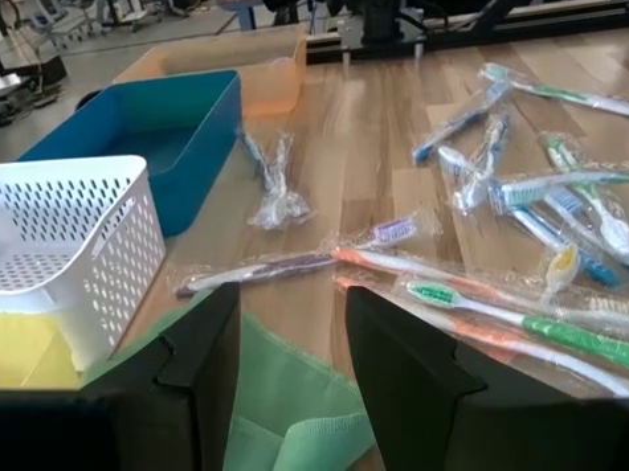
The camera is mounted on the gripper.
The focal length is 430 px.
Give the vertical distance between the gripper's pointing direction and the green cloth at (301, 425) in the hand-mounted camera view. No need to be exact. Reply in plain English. From the hand camera's perspective, the green cloth at (301, 425) is offset from the gripper centerline by 10 cm down.
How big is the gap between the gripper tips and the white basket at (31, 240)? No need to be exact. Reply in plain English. Distance from the claw tips to the white basket at (31, 240) is estimated at 37 cm.
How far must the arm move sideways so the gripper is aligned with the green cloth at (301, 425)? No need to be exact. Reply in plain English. With respect to the gripper tips, the lateral displacement of the green cloth at (301, 425) is 1 cm to the right.
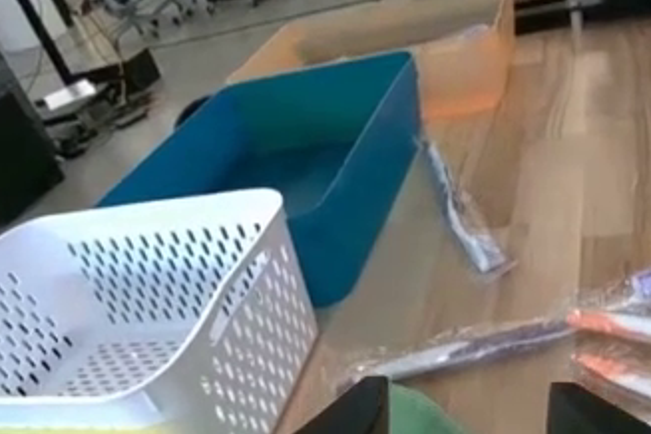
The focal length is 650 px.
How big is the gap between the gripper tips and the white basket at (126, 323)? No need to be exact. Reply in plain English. Distance from the claw tips to the white basket at (126, 323) is estimated at 36 cm.
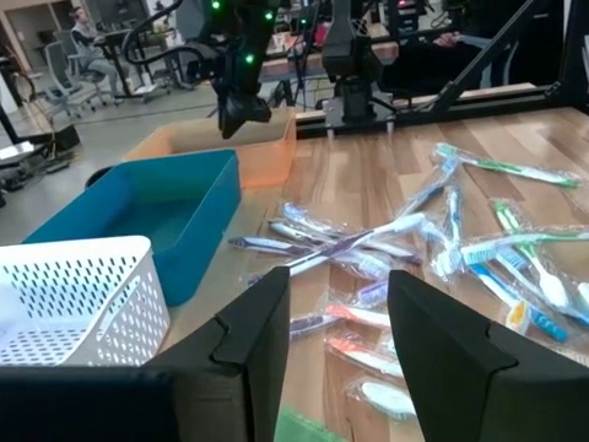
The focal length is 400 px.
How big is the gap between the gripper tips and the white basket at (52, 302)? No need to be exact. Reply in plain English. Distance from the claw tips to the white basket at (52, 302) is estimated at 37 cm.
